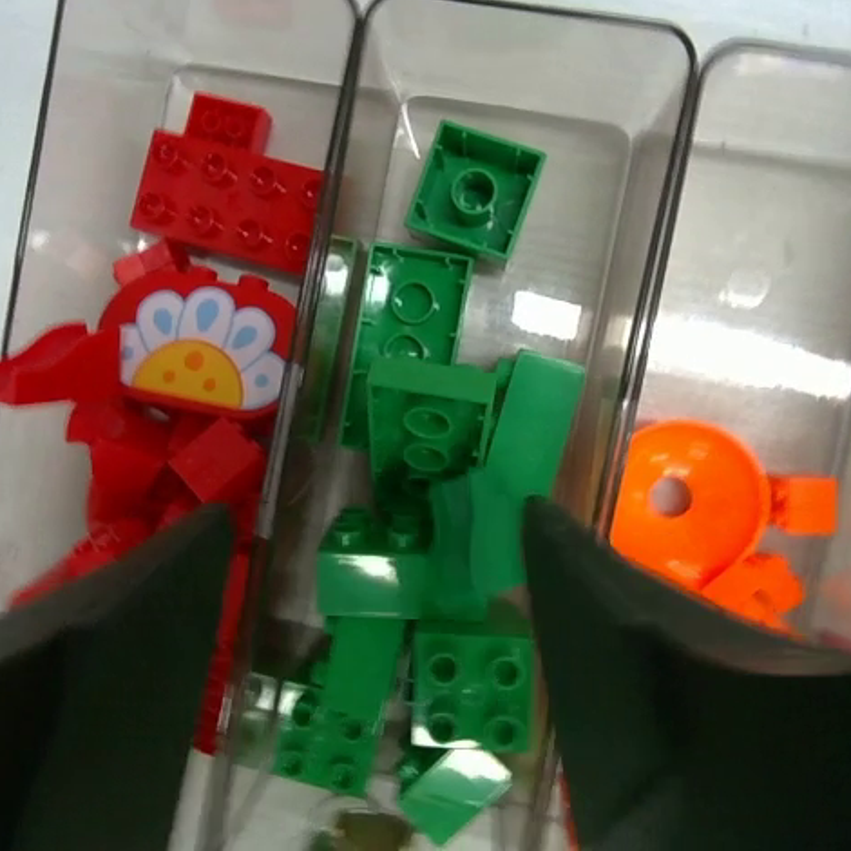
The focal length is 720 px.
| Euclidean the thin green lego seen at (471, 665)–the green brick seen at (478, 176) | 13.6 centimetres |
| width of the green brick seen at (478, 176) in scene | 3.2 centimetres |
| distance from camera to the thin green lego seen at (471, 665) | 18.8 centimetres |
